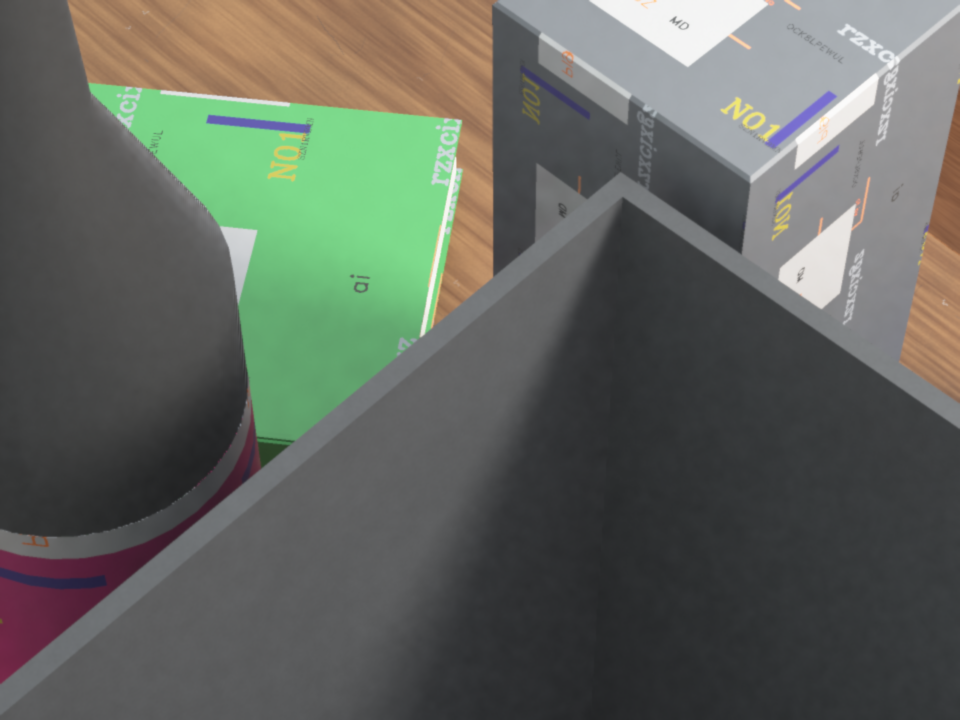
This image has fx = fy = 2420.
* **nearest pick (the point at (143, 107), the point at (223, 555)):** the point at (223, 555)
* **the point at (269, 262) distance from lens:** 71.6 cm
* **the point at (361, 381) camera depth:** 68.9 cm
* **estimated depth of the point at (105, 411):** 47.9 cm
